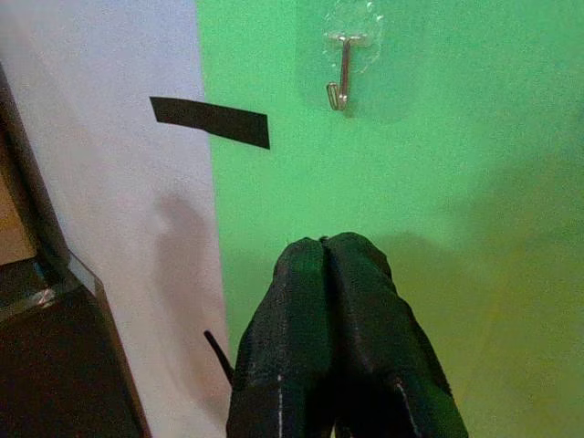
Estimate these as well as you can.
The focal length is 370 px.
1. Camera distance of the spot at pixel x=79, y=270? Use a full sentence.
The spot at pixel x=79, y=270 sits 555 mm from the camera.
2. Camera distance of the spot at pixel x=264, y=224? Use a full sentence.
The spot at pixel x=264, y=224 sits 202 mm from the camera.
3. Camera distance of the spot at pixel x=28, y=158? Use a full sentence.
The spot at pixel x=28, y=158 sits 570 mm from the camera.
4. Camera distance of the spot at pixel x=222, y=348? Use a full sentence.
The spot at pixel x=222, y=348 sits 309 mm from the camera.
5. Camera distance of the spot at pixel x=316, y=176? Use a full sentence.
The spot at pixel x=316, y=176 sits 161 mm from the camera.
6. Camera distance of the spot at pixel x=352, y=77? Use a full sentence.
The spot at pixel x=352, y=77 sits 132 mm from the camera.
